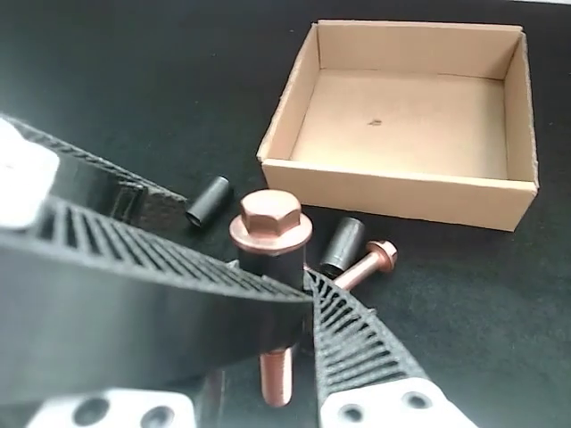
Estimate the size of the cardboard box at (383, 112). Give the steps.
Actual span ~ 16.8 cm
Endpoints: (280, 99), (534, 131)
Span in pixels = sqrt((534 - 280)**2 + (131 - 99)**2) = 256 px
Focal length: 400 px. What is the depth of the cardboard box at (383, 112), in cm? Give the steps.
Distance = focal length * actual span / span in pixels = 400 * 16.8 / 256 = 26.2 cm
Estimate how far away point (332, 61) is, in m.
0.37
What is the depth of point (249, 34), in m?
0.45
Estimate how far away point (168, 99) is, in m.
0.40
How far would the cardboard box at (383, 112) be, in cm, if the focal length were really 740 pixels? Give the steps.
Distance = focal length * actual span / span in pixels = 740 * 16.8 / 256 = 48.6 cm
